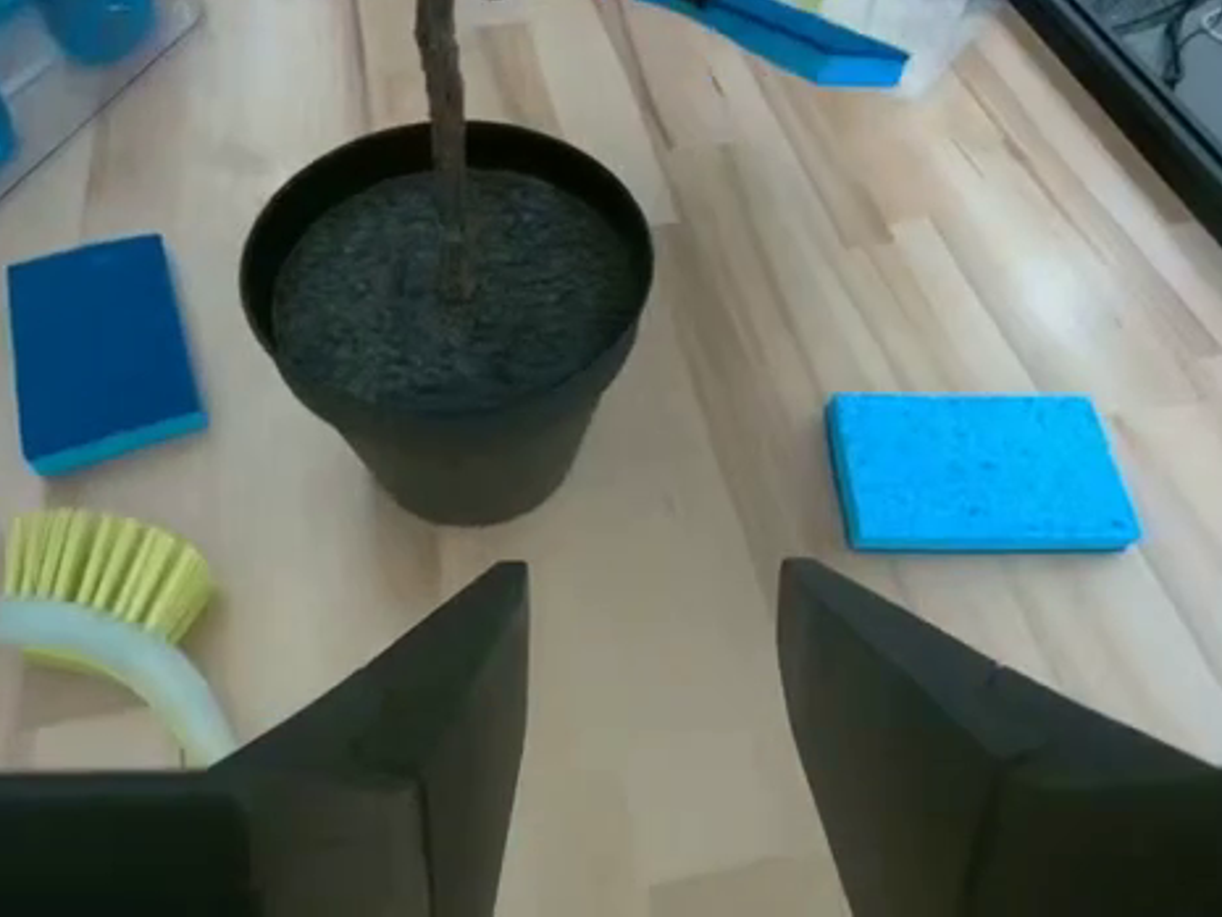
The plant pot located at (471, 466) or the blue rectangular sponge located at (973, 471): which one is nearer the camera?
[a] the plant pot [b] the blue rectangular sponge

a

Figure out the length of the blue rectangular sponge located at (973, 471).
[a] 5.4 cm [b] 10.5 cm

b

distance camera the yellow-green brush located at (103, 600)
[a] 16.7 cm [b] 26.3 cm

b

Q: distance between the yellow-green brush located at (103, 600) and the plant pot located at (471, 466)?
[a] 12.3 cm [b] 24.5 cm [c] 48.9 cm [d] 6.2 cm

a

